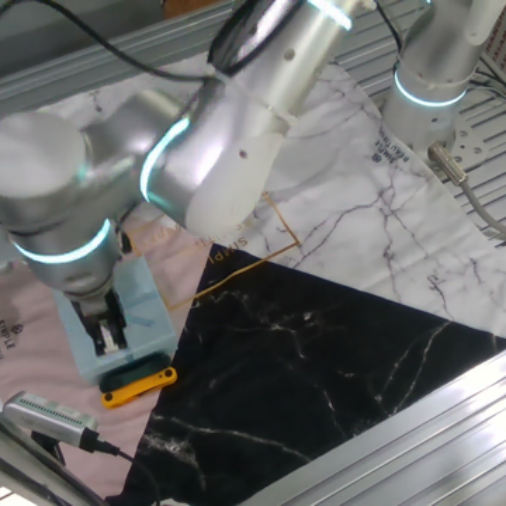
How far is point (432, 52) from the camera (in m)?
0.995
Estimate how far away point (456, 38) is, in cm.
95.7
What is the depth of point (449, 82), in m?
1.035
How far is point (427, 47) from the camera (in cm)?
99.3
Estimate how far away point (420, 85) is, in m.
1.054
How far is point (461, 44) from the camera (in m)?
0.964
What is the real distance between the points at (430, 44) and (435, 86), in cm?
7.9
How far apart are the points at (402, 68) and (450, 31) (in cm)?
12.8
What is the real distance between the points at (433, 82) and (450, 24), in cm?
11.3
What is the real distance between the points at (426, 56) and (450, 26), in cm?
7.0
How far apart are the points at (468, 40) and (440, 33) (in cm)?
4.2
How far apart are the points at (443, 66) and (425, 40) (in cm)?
5.1
